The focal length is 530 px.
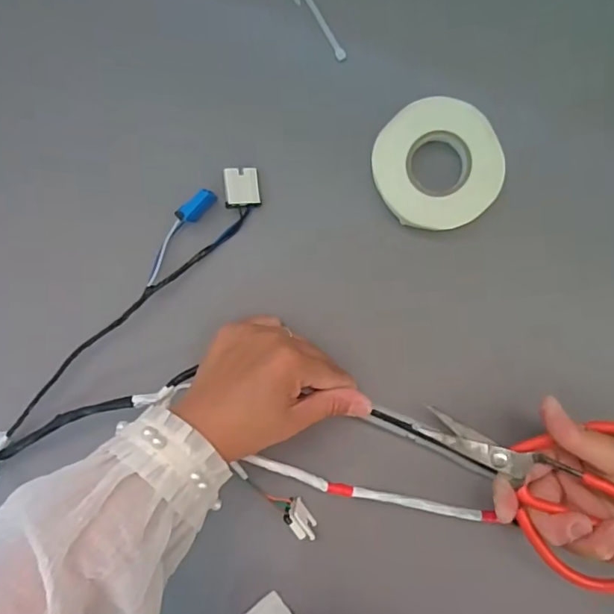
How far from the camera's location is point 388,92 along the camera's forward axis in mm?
375

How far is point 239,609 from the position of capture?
42.4 cm

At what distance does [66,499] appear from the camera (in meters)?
0.291

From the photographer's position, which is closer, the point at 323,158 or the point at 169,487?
the point at 169,487

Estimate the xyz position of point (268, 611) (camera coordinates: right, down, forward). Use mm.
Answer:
(-29, 234, 421)

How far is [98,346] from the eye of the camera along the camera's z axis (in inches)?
16.37

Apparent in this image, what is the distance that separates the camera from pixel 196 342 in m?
0.395

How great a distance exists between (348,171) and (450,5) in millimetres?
133

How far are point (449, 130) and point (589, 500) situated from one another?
263 mm

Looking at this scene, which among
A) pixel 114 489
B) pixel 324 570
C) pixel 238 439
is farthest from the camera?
pixel 324 570

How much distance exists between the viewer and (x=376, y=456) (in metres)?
0.436

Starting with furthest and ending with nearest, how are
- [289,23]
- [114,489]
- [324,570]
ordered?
1. [324,570]
2. [289,23]
3. [114,489]

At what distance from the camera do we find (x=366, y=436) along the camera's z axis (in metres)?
0.438

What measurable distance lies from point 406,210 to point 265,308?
0.124 meters

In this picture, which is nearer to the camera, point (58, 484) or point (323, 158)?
point (58, 484)

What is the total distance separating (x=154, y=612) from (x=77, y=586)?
0.189 feet

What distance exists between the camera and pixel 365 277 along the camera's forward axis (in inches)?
15.32

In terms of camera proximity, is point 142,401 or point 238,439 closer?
point 238,439

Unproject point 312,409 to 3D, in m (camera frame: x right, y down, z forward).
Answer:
(0.004, 0.067, 0.355)

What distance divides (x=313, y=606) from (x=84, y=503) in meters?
0.220

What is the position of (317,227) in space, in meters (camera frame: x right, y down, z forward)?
(0.008, -0.058, 0.389)

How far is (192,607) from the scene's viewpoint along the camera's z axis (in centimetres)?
42.3

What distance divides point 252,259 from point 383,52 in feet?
0.573
